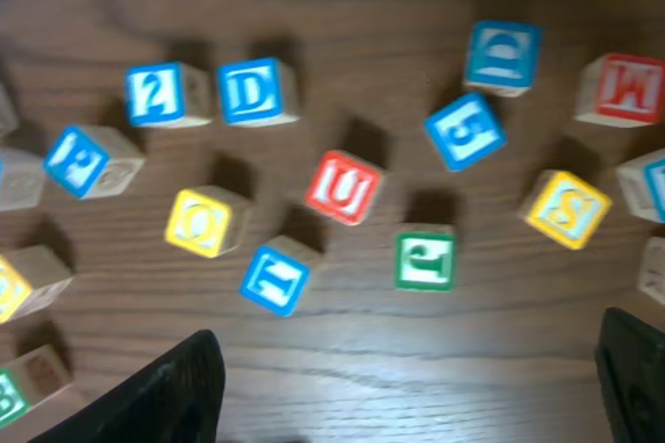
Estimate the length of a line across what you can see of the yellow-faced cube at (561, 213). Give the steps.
Physical size: about 3.2 cm
Edges: (547, 236), (582, 180)
Size in the image = sqrt((582 - 547)^2 + (236 - 180)^2) = 66 px
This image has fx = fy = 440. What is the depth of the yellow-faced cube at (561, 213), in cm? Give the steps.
Distance from the camera = focal length * physical size / size in the image = 440 * 3.2 / 66 = 21.3 cm
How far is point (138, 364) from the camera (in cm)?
27.7
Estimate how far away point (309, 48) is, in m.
0.251
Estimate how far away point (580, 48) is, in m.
0.238
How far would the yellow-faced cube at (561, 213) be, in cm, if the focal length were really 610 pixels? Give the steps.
Distance from the camera = focal length * physical size / size in the image = 610 * 3.2 / 66 = 29.6 cm
